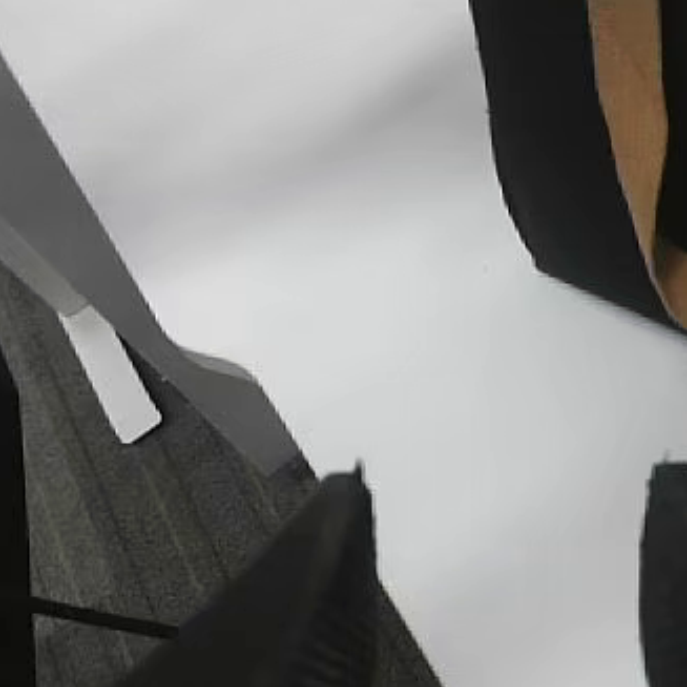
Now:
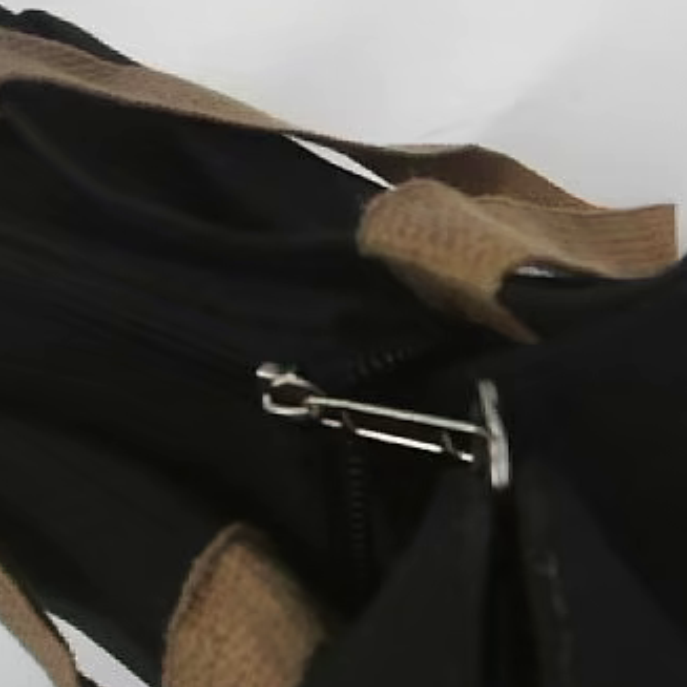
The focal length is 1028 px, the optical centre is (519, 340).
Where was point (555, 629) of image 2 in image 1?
on the gripper
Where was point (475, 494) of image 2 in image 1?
on the gripper
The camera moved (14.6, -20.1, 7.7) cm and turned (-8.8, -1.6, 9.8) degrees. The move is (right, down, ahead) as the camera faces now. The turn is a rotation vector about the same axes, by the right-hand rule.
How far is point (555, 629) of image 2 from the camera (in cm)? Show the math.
In image 1: it moves with the camera, so can't triangulate
Depth ≈ 8.5 cm
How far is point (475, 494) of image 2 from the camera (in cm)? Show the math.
In image 1: it moves with the camera, so can't triangulate
Depth ≈ 10.9 cm
